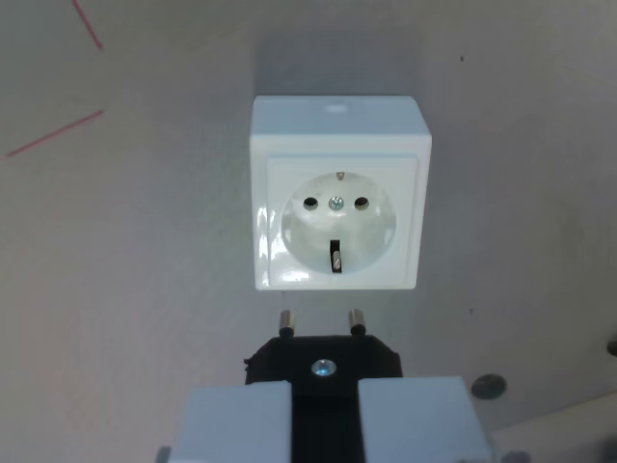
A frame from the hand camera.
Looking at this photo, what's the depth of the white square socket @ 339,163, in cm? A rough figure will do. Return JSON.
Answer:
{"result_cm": 19}
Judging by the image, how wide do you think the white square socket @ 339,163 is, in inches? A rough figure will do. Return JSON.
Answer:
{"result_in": 2}
